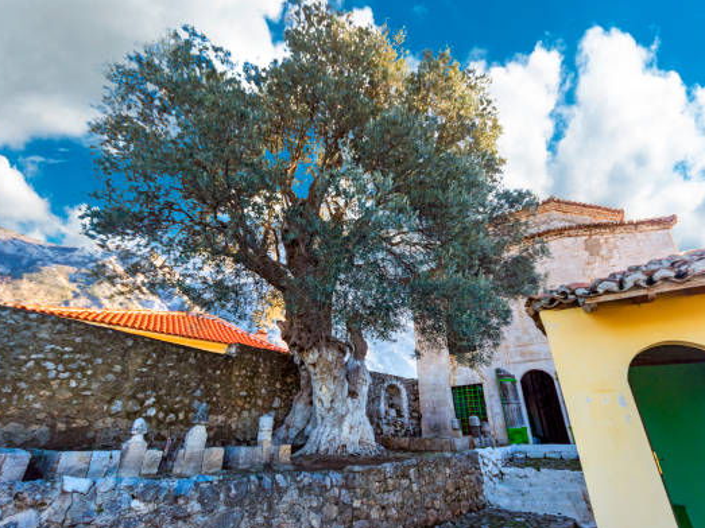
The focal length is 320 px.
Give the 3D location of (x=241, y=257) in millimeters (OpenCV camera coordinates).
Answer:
(-2664, -149, 7779)

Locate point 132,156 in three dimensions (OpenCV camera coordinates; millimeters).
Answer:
(-4794, -2341, 7018)

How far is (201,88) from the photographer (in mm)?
7466

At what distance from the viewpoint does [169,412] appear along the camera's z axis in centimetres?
671

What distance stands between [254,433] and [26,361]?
15.6 ft

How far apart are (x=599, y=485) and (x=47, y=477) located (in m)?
6.07

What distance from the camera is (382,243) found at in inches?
303

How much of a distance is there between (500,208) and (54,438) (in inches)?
454

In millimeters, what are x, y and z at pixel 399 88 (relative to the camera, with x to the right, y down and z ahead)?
(1452, -5409, 9878)

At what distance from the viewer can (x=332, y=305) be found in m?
7.66

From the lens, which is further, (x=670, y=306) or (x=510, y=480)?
(x=510, y=480)

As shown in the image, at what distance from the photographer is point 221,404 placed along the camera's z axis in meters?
7.58

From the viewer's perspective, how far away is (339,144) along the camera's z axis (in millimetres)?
8901

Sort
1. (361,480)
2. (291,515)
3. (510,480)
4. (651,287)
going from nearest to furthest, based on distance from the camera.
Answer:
1. (651,287)
2. (291,515)
3. (361,480)
4. (510,480)

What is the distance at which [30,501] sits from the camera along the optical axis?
3082mm

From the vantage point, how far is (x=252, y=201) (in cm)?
741

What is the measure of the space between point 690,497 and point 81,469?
30.5ft

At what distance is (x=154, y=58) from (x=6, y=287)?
38.0 metres

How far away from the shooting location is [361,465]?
6112 millimetres

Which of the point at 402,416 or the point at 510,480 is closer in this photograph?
the point at 510,480

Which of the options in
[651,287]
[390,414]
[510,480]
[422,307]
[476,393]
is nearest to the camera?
[651,287]

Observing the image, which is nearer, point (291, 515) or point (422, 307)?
point (291, 515)

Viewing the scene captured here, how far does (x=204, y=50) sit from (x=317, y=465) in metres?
10.1
